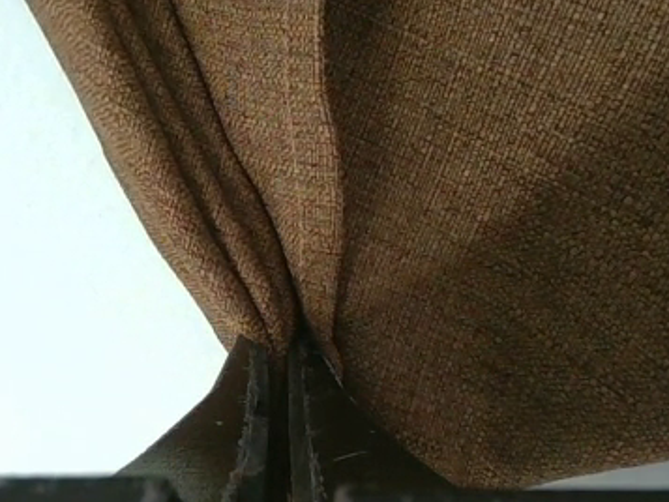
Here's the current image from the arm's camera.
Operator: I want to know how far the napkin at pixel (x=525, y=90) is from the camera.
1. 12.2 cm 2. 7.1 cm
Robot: 1
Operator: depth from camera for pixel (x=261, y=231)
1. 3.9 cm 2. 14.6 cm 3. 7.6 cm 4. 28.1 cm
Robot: 2
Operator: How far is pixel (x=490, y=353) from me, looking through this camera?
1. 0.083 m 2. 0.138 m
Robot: 2
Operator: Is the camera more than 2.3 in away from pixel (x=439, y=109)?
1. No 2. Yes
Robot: 2
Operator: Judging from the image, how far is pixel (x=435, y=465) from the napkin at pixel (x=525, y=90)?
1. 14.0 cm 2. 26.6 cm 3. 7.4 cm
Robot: 3
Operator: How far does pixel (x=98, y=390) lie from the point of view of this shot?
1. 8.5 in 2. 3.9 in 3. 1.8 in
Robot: 1
